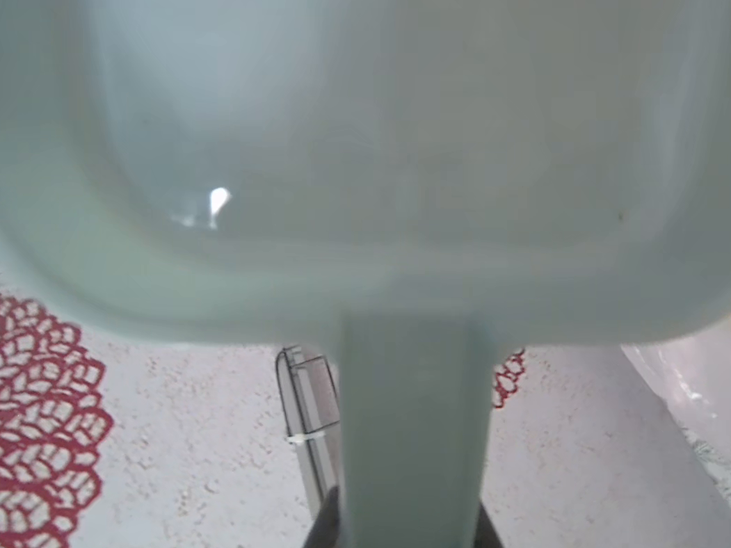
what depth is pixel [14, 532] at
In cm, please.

46.4

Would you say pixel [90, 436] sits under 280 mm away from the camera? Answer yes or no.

no

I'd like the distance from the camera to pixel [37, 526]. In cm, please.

46.7

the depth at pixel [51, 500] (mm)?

477

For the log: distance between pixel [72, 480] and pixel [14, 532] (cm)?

5.4

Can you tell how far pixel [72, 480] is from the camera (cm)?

48.6

